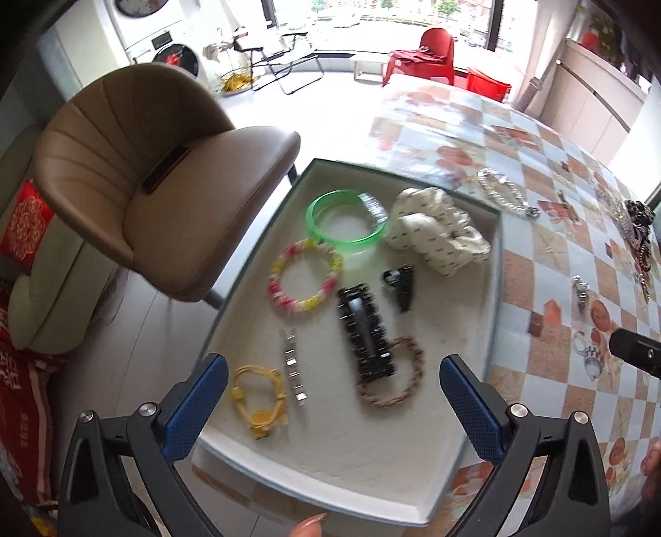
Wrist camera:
<question>From the viewpoint of this shot, is pixel (x=234, y=74) under 70 cm away? (Y/N)</question>
<answer>N</answer>
<question>Please tell me the depth of pixel (x=157, y=398) as seen from the camera.</question>
<answer>The distance from the camera to pixel (x=157, y=398) is 71.7 cm.</answer>
<question>How far is pixel (x=324, y=337) from where the picture was taken?</question>
<answer>The depth of pixel (x=324, y=337) is 20.6 cm.</answer>
<question>Could you estimate how far pixel (x=457, y=391) is from the camera?</question>
<answer>The photo places pixel (x=457, y=391) at a depth of 8.5 cm.</answer>
<question>Along the viewing direction, how far away is pixel (x=328, y=289)?</question>
<answer>The range from the camera to pixel (x=328, y=289) is 21.7 cm.</answer>
<question>Depth estimate for pixel (x=499, y=382), please.</question>
<answer>Pixel (x=499, y=382) sits 18.1 cm from the camera.</answer>
